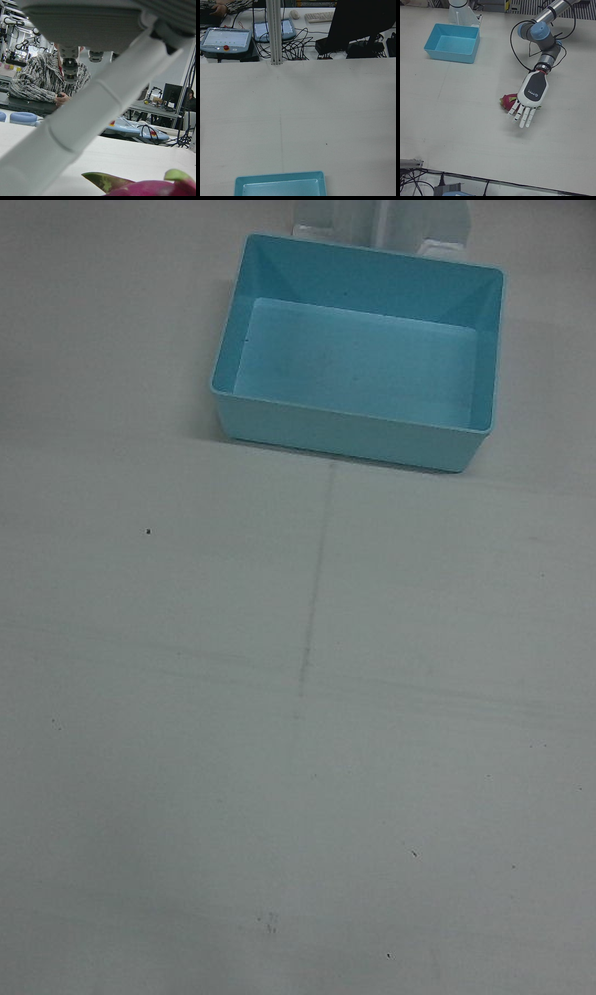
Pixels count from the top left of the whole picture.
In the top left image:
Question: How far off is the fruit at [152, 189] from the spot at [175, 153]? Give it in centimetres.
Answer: 46.0 centimetres

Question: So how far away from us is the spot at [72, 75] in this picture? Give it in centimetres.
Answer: 20.7 centimetres

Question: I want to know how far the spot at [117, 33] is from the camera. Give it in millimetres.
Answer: 95 millimetres

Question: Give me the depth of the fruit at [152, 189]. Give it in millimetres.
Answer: 162 millimetres

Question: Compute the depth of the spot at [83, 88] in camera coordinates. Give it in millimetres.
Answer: 81 millimetres

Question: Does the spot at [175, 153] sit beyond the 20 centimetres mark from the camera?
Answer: Yes

